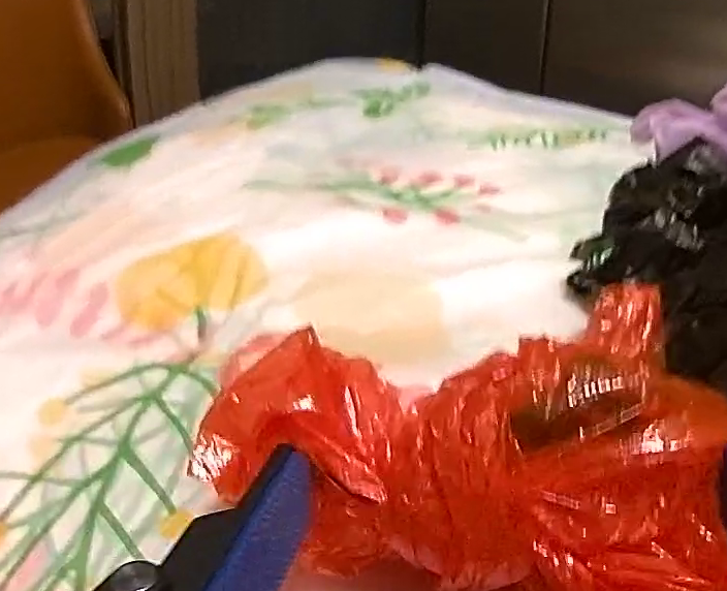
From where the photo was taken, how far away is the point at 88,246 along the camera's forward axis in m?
0.267

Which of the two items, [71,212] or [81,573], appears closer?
[81,573]

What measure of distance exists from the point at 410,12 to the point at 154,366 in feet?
4.157

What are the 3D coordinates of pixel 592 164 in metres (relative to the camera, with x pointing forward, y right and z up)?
(0.358, 0.136, 0.080)

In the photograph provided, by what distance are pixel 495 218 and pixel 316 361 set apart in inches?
7.46

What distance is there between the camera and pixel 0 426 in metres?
0.173

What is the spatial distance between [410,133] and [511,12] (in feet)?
2.551

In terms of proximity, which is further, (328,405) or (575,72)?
(575,72)

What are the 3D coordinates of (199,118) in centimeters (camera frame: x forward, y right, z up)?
(46.6, -13.2, 13.4)

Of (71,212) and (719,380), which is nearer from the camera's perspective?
(719,380)

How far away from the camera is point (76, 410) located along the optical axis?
17.9 centimetres

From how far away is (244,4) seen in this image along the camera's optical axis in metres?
1.080

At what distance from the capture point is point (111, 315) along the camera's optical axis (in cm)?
22.1

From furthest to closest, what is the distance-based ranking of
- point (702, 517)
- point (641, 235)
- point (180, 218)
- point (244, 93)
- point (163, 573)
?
1. point (244, 93)
2. point (180, 218)
3. point (641, 235)
4. point (702, 517)
5. point (163, 573)

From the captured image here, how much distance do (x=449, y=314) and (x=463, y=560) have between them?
122mm

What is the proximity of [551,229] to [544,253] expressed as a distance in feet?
0.086

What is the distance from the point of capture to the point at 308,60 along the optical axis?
1.229m

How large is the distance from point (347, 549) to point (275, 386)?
35mm

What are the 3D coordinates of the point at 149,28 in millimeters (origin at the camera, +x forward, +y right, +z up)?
(989, -396, 451)

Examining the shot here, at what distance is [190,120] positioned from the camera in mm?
461

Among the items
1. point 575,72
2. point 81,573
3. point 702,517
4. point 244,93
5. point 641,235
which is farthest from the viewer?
point 575,72

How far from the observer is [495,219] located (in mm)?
291

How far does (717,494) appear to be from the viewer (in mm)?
96
